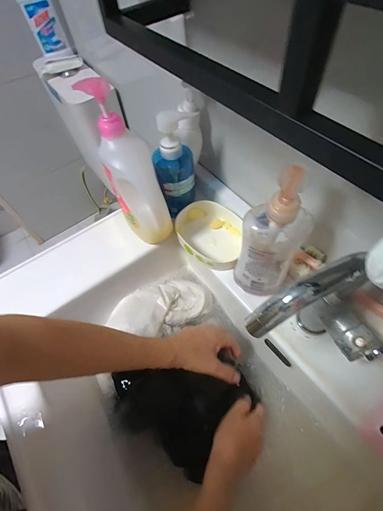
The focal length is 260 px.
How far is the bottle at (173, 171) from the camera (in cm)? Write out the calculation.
Opposite edges: (166, 110), (174, 219)
Real size: about 18.4 cm
Size in pixels = sqrt((174 - 166)^2 + (219 - 110)^2) = 109 px
Distance from the camera = focal length * real size / size in pixels = 260 * 18.4 / 109 = 43.9 cm
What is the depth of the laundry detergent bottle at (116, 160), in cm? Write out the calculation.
Opposite edges: (94, 77), (159, 243)
Real size: about 27.6 cm
Size in pixels = sqrt((159 - 94)^2 + (243 - 77)^2) = 178 px
Distance from the camera = focal length * real size / size in pixels = 260 * 27.6 / 178 = 40.3 cm
